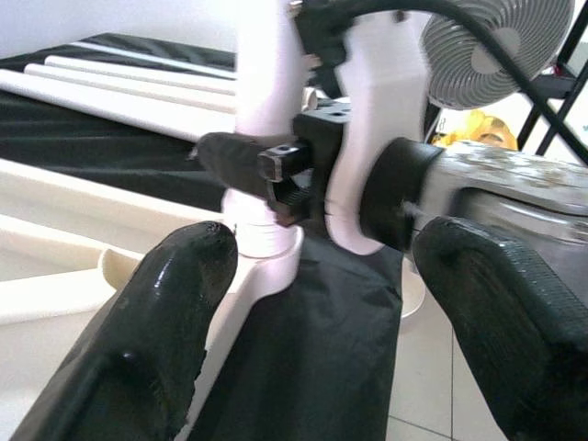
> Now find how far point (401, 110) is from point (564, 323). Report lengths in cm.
11.1 centimeters
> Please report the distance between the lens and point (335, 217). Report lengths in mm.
160 millimeters
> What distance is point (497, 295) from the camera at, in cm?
6.9 centimeters
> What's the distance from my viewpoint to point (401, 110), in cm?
15.0 centimeters
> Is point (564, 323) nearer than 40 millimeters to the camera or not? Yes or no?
No
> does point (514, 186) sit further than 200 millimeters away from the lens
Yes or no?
No
